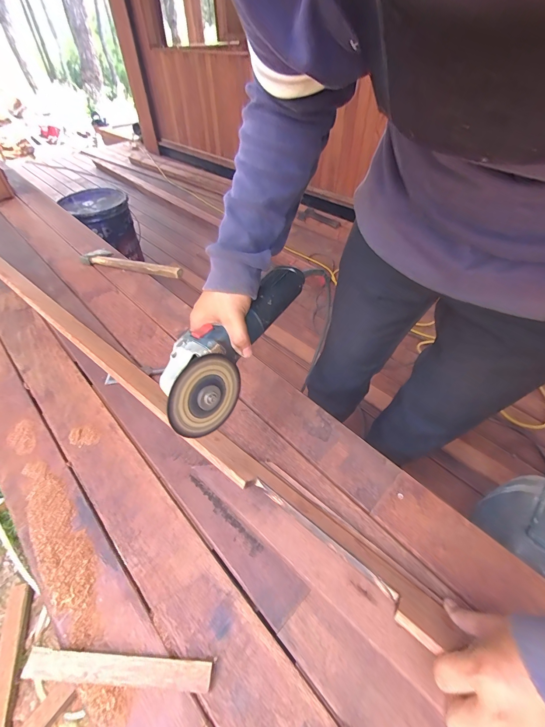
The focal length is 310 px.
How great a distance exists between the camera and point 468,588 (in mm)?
385

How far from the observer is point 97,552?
42.0 cm

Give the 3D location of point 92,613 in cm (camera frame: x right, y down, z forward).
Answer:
(-21.6, 30.1, 37.7)

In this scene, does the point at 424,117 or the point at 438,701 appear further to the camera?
the point at 438,701

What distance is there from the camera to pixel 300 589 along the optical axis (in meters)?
0.390

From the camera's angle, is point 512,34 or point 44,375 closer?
point 512,34

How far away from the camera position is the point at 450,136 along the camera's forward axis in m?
0.180

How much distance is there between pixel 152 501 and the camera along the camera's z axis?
46.4cm

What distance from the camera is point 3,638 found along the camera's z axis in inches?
52.79

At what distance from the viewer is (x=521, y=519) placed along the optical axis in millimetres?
519

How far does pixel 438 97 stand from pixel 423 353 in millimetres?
462

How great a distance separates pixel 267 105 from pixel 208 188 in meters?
2.507

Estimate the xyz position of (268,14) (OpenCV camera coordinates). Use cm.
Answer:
(-0.2, -22.9, 20.5)

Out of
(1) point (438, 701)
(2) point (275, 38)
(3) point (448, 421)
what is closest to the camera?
(2) point (275, 38)

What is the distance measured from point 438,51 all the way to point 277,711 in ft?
1.796

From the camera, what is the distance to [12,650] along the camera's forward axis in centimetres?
132.2

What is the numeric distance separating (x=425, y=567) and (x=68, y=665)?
1.406 feet

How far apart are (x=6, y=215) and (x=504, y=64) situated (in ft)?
5.751

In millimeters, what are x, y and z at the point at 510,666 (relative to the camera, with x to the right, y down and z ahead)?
(192, 245, 253)

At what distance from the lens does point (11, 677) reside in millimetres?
1262

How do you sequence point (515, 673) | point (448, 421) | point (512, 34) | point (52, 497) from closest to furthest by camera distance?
1. point (512, 34)
2. point (515, 673)
3. point (52, 497)
4. point (448, 421)

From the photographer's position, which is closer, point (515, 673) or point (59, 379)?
point (515, 673)

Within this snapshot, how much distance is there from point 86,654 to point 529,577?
52.9cm
